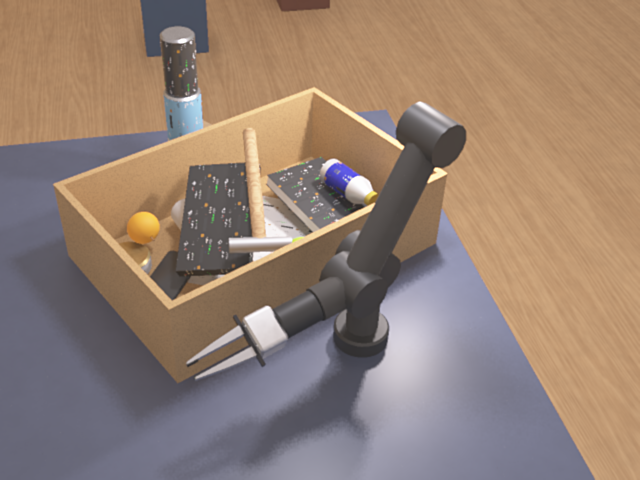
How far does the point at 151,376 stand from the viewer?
1355 millimetres

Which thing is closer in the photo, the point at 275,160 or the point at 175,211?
the point at 175,211

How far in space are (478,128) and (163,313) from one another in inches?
87.25

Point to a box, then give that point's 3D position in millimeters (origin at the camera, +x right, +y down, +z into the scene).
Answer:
(214, 220), at (-195, -36, 1517)

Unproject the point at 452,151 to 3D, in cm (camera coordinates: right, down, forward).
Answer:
(20.0, -13.3, 123.6)

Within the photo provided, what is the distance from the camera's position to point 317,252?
140.3cm

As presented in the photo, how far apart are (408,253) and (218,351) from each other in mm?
440

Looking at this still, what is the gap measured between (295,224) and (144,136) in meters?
0.48

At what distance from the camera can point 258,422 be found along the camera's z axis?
4.232 feet

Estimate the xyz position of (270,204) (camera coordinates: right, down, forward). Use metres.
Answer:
(-0.104, -0.074, 1.720)

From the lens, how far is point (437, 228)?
1.62 meters

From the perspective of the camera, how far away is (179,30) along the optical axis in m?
1.58

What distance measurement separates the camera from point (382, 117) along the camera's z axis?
200.9cm

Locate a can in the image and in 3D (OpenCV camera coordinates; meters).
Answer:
[179,61], at (-0.269, -0.342, 1.569)

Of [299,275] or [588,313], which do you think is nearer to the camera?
[299,275]

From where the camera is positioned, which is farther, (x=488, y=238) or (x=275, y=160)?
(x=488, y=238)

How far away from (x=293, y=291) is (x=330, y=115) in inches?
19.01

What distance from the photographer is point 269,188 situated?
176.3 cm

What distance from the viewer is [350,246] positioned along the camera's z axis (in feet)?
4.28
